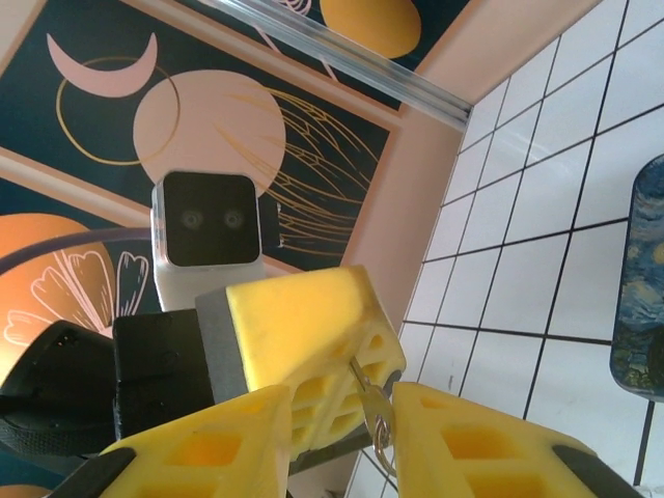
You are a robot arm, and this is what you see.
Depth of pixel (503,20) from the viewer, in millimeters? About 581mm from the camera.
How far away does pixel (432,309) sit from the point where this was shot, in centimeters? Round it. The depth is 57cm.
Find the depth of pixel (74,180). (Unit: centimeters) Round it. 64cm, roughly.
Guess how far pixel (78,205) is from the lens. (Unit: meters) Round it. It's roughly 0.64m from the lens.
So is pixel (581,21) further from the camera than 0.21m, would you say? yes
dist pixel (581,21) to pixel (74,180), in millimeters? 743mm or so.
